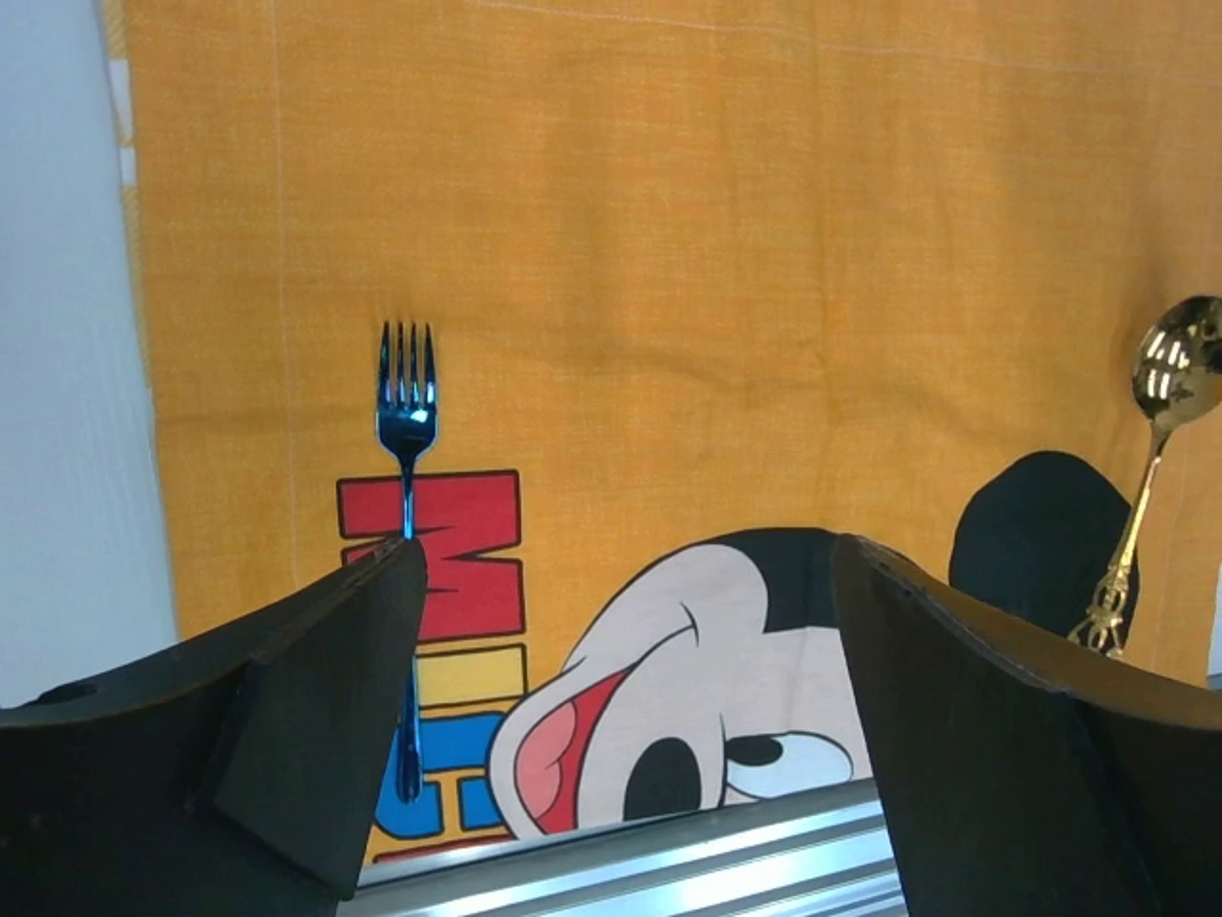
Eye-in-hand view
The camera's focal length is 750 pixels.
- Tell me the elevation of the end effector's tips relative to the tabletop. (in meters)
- About 0.180 m
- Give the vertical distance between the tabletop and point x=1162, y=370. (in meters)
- About 0.024 m
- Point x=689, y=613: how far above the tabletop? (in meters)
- About 0.000 m
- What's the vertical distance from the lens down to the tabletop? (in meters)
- About 0.318 m
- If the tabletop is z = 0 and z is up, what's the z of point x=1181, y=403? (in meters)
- About 0.030 m
